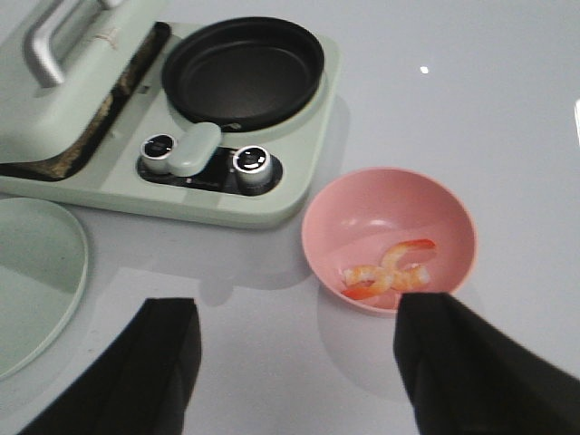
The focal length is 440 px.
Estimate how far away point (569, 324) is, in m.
0.35
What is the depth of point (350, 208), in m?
0.39
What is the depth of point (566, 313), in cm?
35.9
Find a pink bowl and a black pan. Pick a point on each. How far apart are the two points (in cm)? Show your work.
Pink bowl: pixel (373, 208), depth ≈ 39.3 cm
Black pan: pixel (240, 74), depth ≈ 47.5 cm
Offset in the image plane ≈ 19.0 cm
Depth offset = 47.5 − 39.3 = 8.2 cm
Straight-line distance = √(offset in the image plane² + depth offset²) = √(19.0² + 8.2²) = 20.7 cm
